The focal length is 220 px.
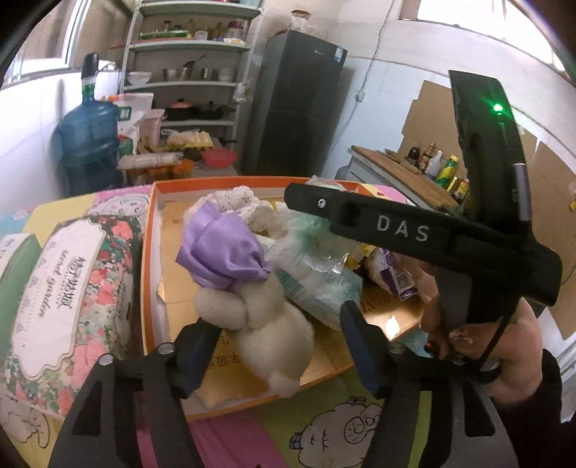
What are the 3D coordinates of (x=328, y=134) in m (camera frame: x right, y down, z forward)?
(0.429, -1.067, 1.904)

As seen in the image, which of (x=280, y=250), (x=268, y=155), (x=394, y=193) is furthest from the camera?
(x=268, y=155)

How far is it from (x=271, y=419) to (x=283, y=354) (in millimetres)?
58

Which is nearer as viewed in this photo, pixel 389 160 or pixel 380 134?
pixel 389 160

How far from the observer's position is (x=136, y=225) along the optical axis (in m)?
0.139

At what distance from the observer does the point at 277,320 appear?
0.330 ft

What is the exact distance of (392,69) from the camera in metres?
1.163

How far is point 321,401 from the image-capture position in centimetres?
12.0

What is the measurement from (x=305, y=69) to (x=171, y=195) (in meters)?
1.749

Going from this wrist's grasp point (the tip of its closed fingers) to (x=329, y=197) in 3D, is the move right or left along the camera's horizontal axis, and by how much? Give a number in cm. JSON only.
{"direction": "right", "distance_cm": 2.7}

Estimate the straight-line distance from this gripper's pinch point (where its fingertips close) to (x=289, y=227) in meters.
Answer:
0.060

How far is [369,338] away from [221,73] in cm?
215.6

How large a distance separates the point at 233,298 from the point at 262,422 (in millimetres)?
83

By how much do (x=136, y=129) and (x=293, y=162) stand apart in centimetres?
139.0

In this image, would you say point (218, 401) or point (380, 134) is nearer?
point (218, 401)

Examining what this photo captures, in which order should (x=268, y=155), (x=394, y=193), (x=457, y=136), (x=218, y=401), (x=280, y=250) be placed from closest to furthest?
(x=218, y=401), (x=280, y=250), (x=394, y=193), (x=457, y=136), (x=268, y=155)

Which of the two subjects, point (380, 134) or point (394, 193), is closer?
point (394, 193)

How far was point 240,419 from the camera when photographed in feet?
0.330

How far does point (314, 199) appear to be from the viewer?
5.41 inches

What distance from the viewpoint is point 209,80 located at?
1447 millimetres

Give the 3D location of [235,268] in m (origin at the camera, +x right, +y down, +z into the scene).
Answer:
(-0.020, 0.010, 0.093)

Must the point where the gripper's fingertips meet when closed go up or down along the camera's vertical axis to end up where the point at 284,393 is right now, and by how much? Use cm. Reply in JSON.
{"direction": "down", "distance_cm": 3.3}

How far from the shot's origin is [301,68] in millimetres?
1317

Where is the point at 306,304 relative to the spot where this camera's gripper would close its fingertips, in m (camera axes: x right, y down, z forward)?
(0.015, 0.004, 0.012)

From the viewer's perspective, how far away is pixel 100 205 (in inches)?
8.29

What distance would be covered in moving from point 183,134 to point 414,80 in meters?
1.619

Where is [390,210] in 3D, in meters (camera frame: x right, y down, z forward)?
(0.041, -0.014, 0.078)
